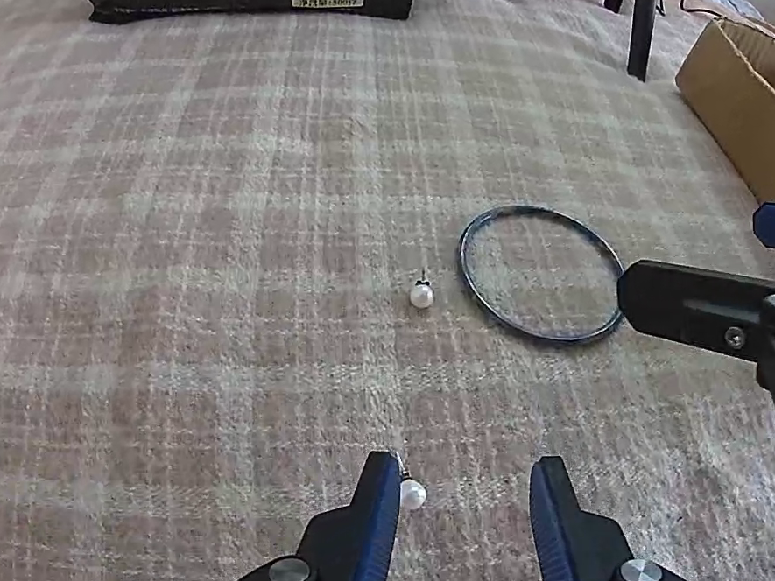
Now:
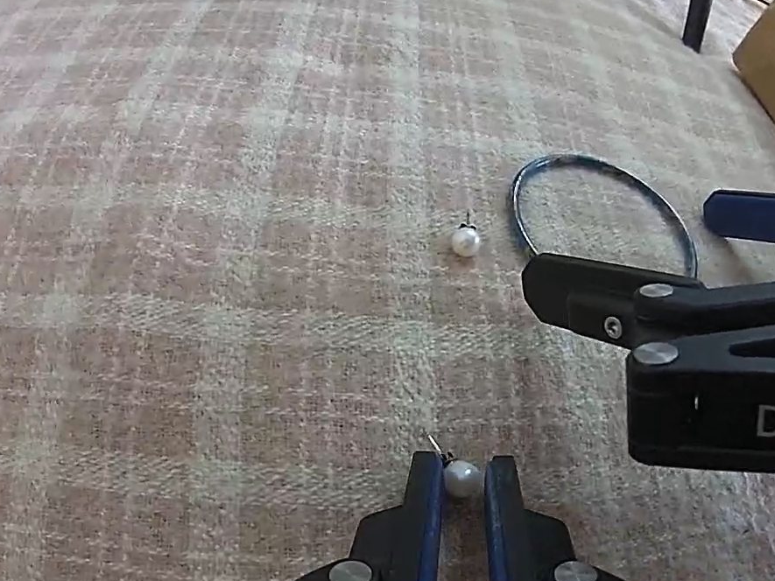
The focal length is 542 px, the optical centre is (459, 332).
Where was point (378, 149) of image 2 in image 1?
[346, 221]
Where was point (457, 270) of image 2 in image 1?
[416, 321]
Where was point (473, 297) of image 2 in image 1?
[430, 342]
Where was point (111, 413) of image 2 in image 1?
[150, 456]
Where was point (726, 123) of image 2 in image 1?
[666, 150]
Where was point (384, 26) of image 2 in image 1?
[345, 101]
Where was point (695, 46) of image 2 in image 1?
[640, 74]
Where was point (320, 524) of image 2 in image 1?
hidden
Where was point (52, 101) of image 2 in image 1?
[65, 195]
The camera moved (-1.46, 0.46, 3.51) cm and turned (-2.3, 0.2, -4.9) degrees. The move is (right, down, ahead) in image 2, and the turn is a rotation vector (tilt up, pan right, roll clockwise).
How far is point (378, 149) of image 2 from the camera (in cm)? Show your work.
Match in image 1: (346, 221)
Lens distortion: too large to triangulate
Depth ≈ 17.0 cm
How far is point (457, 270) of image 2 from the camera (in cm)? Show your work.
Match in image 1: (416, 321)
Lens distortion: small
With the camera's turn undone = (416, 321) rotated by (2.3, -0.2, 4.9) degrees = (416, 296)
Disparity in x = 416 − 457 = -41 px
Pixels from centre = 416 − 459 = -43 px
Depth = (focal length × move right − pixels from centre × move ahead) / disparity = (542 × (-1.46) − (-43) × 3.51) / (-41) = (-791.32 − (-150.93)) / (-41) = -640.39 / (-41) = 15.6 cm
